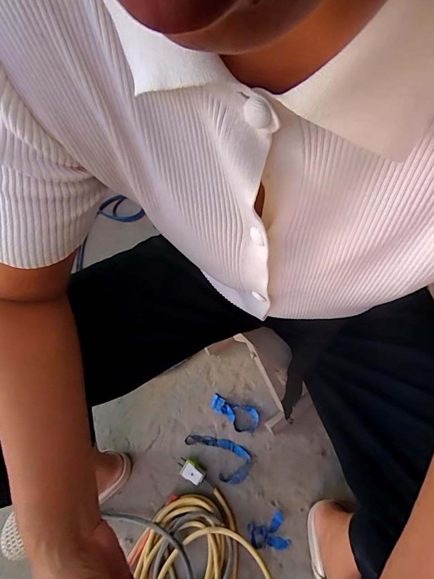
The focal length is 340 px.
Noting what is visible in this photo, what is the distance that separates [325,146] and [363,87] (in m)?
0.04

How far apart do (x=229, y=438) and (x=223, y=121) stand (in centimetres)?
69.5

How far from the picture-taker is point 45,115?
7.58 inches

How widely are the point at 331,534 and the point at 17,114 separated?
0.67 m

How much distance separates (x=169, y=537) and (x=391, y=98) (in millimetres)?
726

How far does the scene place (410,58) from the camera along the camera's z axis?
0.13m

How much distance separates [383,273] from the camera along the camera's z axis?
0.24 metres

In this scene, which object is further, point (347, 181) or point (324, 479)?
point (324, 479)

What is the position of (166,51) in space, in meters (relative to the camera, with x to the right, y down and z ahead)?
(-0.023, -0.106, 0.152)

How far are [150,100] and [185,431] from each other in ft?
2.32

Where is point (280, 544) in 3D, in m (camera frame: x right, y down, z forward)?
(0.116, 0.467, 0.624)

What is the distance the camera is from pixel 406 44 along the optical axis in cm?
12.6

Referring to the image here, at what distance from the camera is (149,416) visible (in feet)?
2.56

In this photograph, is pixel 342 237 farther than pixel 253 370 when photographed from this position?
No

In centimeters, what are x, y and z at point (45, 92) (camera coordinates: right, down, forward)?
(-9.3, -10.6, 18.4)

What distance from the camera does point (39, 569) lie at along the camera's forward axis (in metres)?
0.23

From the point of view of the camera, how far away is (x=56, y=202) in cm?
24.3

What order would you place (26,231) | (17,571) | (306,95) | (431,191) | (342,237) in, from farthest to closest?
(17,571)
(26,231)
(342,237)
(431,191)
(306,95)

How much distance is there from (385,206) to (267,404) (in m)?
0.65

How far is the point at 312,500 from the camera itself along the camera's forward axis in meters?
0.66

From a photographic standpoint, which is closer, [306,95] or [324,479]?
[306,95]

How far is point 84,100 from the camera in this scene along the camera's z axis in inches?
7.48

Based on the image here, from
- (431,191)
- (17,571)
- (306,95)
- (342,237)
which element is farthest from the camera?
(17,571)
